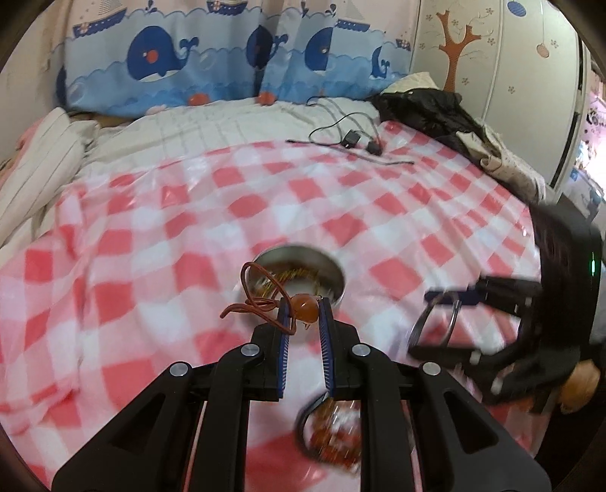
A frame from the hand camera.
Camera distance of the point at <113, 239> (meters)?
About 0.259 meters from the camera.
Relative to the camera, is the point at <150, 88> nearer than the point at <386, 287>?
no
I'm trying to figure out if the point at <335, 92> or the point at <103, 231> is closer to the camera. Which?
The point at <103, 231> is in front.
